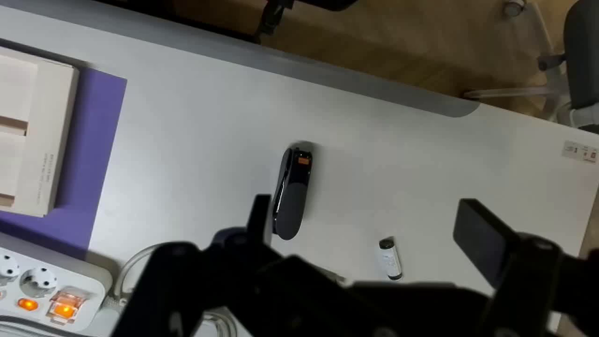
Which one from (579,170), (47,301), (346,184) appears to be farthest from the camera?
(579,170)

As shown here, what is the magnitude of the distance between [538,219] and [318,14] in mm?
936

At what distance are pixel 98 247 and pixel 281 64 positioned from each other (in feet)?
1.167

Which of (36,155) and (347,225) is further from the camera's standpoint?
(347,225)

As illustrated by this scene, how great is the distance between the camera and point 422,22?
1.316 m

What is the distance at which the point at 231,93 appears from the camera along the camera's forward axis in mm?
478

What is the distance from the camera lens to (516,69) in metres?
1.441

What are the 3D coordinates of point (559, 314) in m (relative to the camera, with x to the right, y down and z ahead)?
(0.520, 0.292, 0.693)

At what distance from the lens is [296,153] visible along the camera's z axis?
1.536 ft

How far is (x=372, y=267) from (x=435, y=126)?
0.842 feet

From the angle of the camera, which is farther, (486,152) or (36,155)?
(486,152)

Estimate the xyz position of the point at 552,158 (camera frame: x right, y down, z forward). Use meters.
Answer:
(0.468, -0.022, 0.640)

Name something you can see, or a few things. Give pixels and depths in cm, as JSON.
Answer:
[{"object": "chair", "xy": [580, 56], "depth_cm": 81.6}, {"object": "black stapler", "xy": [294, 196], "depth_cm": 46.4}, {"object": "purple sheet", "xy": [91, 154], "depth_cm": 44.4}]

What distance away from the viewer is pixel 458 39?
4.469 feet

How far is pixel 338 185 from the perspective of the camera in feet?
1.763

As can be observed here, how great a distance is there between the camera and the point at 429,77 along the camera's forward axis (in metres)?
1.356

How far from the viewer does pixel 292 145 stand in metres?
0.510

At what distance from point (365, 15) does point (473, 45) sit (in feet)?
1.577
